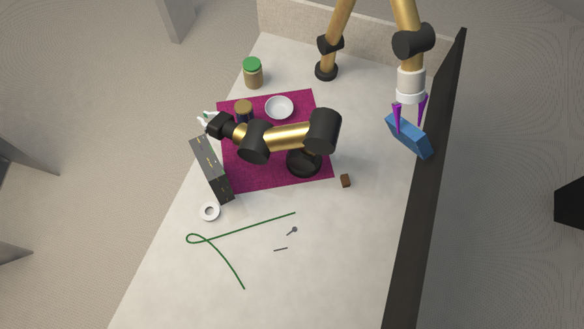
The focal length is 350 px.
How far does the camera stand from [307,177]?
4.023 ft

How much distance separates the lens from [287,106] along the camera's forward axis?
1.360m

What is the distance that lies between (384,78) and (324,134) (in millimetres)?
612

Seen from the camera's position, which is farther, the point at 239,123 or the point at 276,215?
the point at 239,123

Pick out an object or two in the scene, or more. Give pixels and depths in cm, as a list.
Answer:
- can [244, 111]: 121.3 cm
- box [410, 136]: 98.8 cm

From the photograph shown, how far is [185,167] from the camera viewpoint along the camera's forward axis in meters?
2.084

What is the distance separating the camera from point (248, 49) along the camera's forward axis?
8.164ft

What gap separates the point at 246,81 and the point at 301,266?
736 mm

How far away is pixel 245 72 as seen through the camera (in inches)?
51.91

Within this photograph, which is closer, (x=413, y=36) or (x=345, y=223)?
(x=413, y=36)

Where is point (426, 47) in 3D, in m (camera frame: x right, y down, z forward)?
(0.339, -0.293, 0.870)

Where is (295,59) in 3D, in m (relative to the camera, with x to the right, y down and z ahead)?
(0.015, -0.450, 1.479)

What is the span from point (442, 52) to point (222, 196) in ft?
3.229

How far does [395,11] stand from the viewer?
85.1cm

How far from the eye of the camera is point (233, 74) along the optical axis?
7.850ft

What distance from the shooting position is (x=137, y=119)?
222.4cm

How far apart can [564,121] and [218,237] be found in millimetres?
2372

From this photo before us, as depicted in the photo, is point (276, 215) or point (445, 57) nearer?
point (276, 215)
